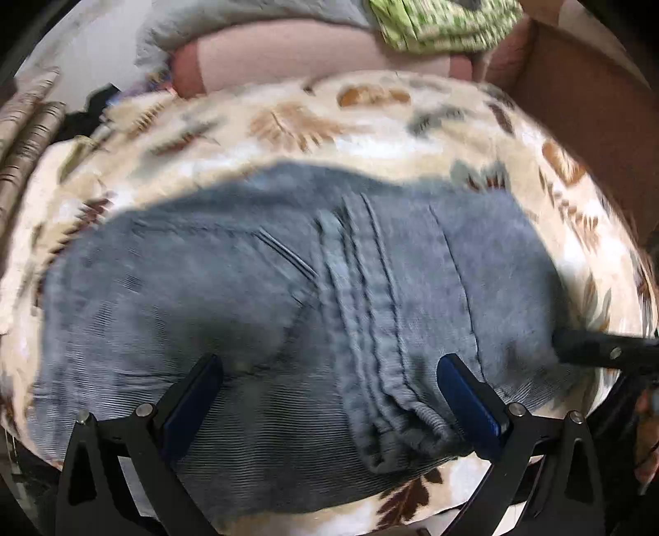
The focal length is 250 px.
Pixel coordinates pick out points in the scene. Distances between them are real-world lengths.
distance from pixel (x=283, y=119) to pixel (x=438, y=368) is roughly 33.1 cm
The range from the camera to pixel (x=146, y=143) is 28.9 cm.
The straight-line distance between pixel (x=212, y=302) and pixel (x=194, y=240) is 4.8 cm.
